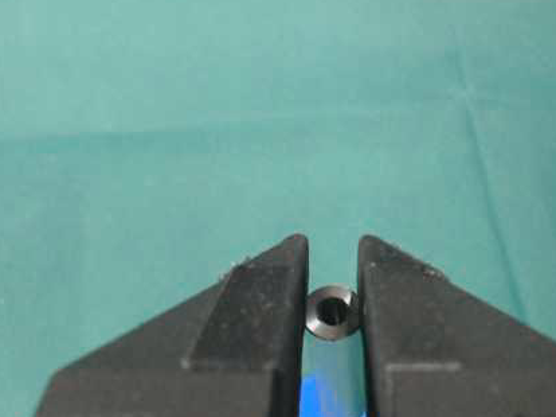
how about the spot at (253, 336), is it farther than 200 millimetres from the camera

No

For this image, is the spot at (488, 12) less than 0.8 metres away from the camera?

Yes

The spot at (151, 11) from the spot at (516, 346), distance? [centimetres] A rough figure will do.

About 34 centimetres

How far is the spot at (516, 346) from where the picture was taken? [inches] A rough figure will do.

About 4 inches

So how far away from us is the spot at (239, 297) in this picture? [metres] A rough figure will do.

About 0.12 metres

